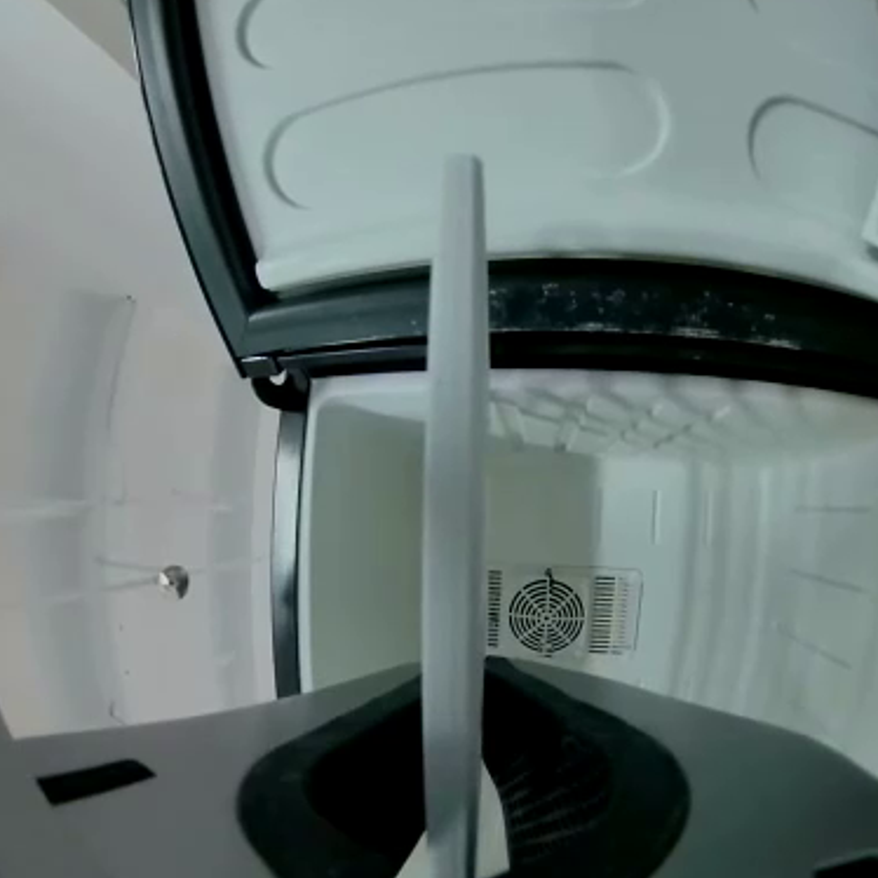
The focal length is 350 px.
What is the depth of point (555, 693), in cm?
8.1
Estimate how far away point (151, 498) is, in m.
1.73
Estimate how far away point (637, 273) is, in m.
0.10
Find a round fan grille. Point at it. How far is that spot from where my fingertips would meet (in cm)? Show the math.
Where the fingertips would meet: at (452, 648), depth: about 10.7 cm
Round fan grille: at (548, 613), depth: about 34.7 cm
Ahead = object depth - fingertip depth = 34.7 - 10.7 = 24.0 cm
Right of the fingertips: about 8.3 cm
Down from the fingertips: about 8.2 cm
Distance = sqrt(ahead^2 + right^2 + down^2) = sqrt(24.0^2 + 8.3^2 + 8.2^2) = 26.7 cm
